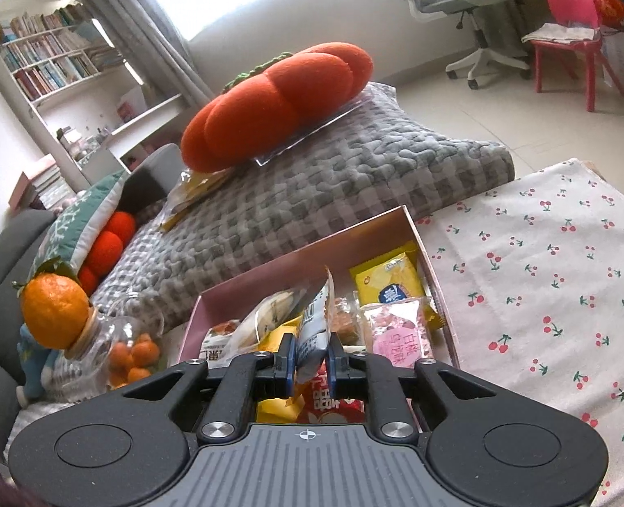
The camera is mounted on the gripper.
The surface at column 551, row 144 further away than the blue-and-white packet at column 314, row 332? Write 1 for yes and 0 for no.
1
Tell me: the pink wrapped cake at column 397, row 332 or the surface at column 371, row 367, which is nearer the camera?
The surface at column 371, row 367
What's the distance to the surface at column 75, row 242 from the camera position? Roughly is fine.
0.54 metres
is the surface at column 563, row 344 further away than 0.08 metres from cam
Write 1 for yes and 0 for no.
1
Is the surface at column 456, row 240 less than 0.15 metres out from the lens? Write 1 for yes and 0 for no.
0
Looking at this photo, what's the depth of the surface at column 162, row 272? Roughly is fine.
0.40 metres
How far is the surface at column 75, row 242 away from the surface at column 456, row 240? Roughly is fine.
0.72 metres
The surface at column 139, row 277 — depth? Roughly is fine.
0.44 metres
